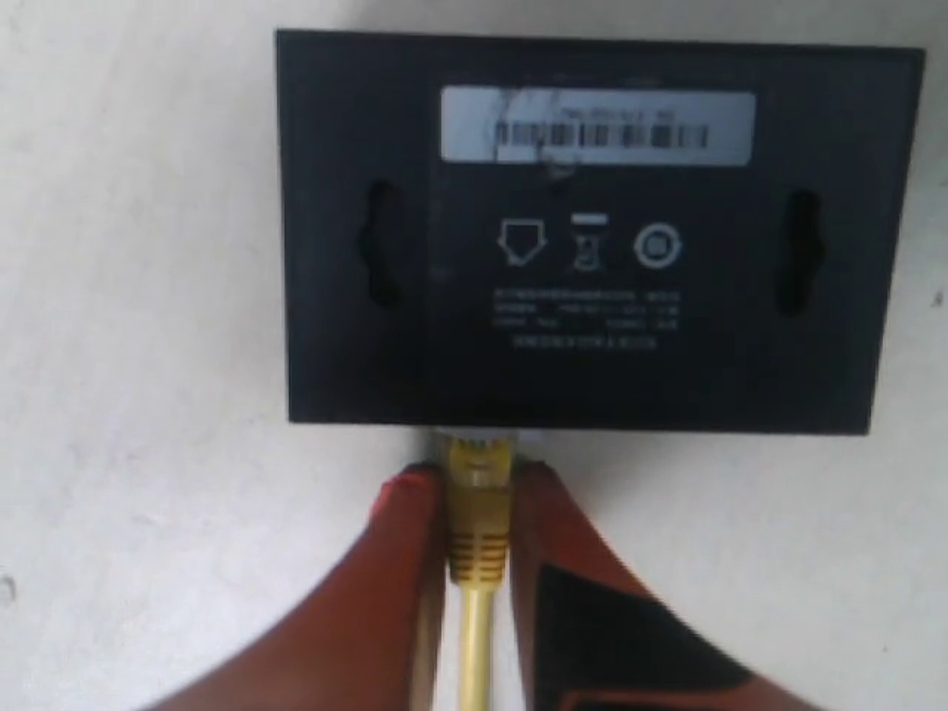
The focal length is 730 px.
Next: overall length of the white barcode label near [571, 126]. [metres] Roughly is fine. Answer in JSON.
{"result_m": 0.04}
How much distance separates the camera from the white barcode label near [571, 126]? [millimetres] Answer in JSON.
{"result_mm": 87}
